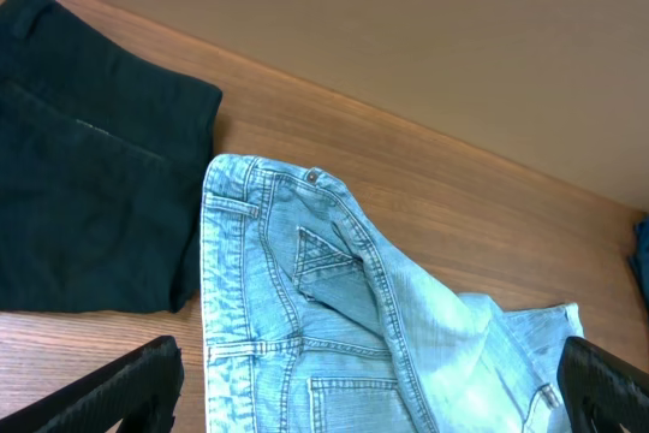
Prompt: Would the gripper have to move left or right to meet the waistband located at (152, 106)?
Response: Confirmed: left.

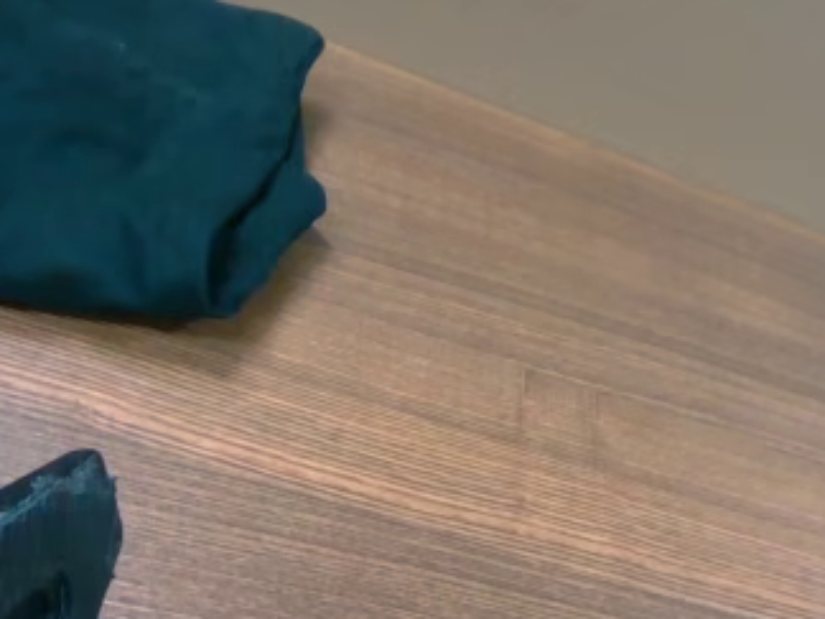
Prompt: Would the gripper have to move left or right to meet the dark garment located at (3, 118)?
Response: Confirmed: left.

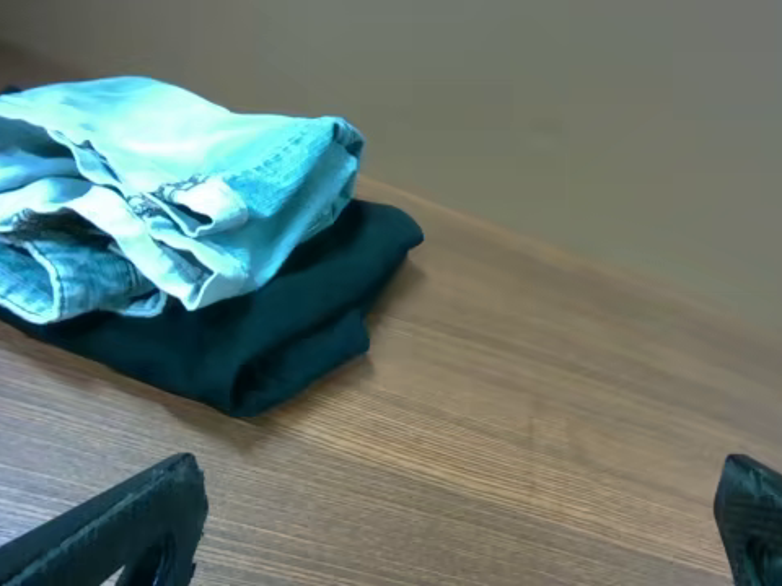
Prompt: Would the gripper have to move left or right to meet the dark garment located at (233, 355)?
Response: Confirmed: left.

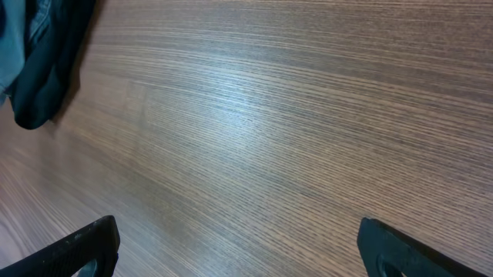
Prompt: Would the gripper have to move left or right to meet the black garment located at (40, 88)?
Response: Confirmed: left.

